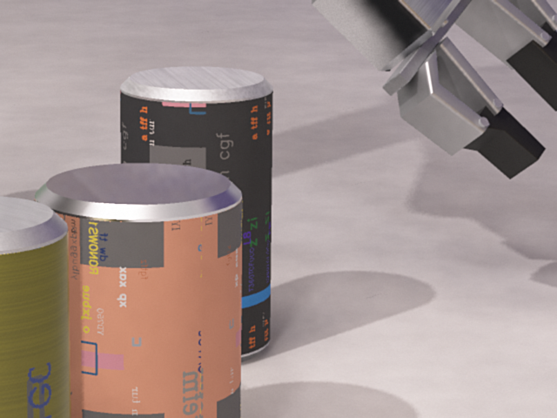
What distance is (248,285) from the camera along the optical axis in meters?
0.827

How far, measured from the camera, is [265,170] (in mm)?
825

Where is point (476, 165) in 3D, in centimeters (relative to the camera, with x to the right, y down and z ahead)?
(12.7, -2.8, 123.1)

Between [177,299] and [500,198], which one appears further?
[500,198]

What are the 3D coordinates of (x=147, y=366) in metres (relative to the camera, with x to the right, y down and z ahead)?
(-0.045, 0.054, 0.664)

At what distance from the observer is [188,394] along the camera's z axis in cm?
67.2

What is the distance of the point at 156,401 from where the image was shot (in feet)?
2.191

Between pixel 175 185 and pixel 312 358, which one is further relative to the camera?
pixel 312 358

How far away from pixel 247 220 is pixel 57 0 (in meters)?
1.181

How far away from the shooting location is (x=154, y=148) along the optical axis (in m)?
0.807

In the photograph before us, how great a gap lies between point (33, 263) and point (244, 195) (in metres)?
0.296

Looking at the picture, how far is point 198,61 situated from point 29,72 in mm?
149

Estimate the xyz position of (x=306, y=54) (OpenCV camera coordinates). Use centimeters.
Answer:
(2.4, -13.3, 164.8)

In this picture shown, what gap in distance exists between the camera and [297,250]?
102.1 cm

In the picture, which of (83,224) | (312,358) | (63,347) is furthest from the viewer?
(312,358)

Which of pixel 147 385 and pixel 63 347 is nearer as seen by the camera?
pixel 63 347

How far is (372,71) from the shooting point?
1567 millimetres

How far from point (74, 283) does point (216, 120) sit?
0.158 m

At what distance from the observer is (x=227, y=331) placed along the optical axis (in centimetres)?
68.1

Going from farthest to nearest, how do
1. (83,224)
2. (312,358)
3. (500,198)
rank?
(500,198)
(312,358)
(83,224)

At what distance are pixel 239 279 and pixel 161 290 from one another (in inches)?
1.55

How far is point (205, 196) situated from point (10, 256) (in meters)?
0.156

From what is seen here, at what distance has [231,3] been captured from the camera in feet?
6.422
